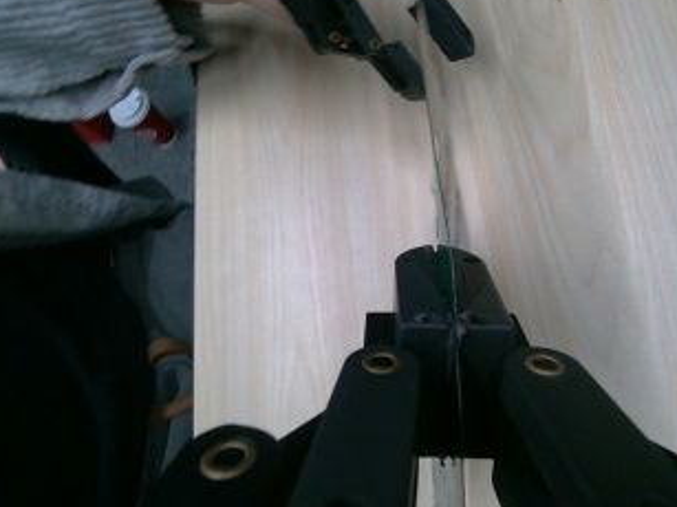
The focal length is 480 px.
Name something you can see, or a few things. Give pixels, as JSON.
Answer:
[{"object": "bag", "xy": [433, 173]}]

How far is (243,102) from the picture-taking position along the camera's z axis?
1.147 ft

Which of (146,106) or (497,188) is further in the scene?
(146,106)

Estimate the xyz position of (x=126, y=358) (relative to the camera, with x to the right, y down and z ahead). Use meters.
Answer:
(-0.164, 0.082, 0.391)

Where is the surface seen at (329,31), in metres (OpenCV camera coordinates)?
(-0.004, -0.111, 0.240)

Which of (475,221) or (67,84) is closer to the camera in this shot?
(475,221)

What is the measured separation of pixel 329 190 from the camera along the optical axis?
310 mm

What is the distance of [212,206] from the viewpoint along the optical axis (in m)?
0.33

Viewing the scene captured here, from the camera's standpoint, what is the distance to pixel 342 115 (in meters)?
0.32

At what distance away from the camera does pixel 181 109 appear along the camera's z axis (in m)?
1.20

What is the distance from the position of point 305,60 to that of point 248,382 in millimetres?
223

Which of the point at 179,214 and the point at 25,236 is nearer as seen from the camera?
the point at 25,236

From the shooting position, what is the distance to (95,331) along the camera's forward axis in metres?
0.39

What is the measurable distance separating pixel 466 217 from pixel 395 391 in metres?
0.23

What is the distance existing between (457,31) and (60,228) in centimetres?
30.6

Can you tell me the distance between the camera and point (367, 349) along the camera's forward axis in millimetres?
77

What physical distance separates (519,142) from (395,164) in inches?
3.02

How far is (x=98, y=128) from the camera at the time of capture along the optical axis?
1.19 m
